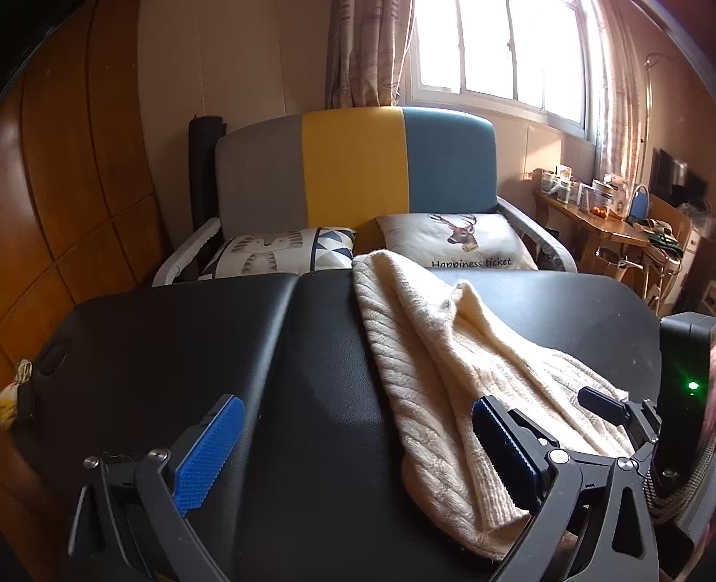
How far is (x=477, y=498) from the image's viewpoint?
17.5 centimetres

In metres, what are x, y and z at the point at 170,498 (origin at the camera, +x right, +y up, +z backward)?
(-0.049, -0.049, -0.046)

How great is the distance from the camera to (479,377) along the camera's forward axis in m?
0.229

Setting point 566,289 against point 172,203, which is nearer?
point 566,289

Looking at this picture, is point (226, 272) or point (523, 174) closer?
point (226, 272)

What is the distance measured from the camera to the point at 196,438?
75 mm

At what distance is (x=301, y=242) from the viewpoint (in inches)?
32.28

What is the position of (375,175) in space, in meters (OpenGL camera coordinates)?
(0.063, 0.477, -0.883)

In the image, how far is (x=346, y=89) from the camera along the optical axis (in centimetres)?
82.2

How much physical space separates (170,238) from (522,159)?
6.188ft

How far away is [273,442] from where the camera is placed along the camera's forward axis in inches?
10.55

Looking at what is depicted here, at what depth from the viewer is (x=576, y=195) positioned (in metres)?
0.917

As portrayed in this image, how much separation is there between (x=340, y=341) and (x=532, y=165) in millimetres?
1384

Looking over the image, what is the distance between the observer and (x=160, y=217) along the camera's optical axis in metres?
1.133

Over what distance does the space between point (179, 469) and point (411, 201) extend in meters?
1.004

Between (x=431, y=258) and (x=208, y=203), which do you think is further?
(x=208, y=203)

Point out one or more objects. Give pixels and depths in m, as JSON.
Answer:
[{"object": "sofa", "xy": [353, 165], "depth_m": 0.867}, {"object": "deer cushion", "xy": [460, 241], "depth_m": 0.789}, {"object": "cream knit sweater", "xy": [429, 359], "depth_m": 0.299}, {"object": "black padded tabletop", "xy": [179, 339], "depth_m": 0.401}]

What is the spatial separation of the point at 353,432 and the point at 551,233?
143.4 cm
